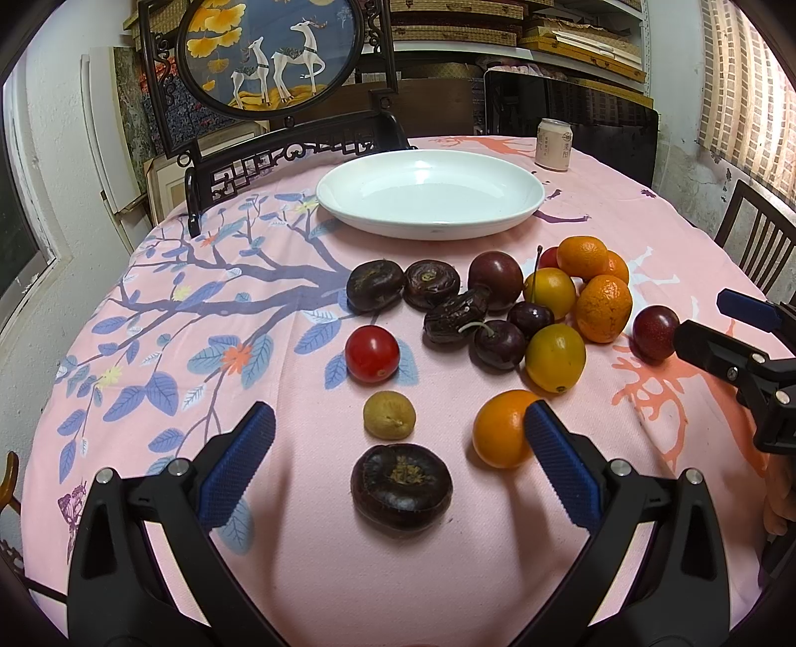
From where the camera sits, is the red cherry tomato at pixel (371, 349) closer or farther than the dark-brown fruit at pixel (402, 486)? farther
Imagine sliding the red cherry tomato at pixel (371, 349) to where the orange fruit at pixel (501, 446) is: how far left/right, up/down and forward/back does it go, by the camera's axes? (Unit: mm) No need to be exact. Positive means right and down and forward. 57, 36, -47
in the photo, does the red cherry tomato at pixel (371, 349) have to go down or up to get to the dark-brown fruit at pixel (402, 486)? down
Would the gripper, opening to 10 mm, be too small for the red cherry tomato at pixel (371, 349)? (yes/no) Yes
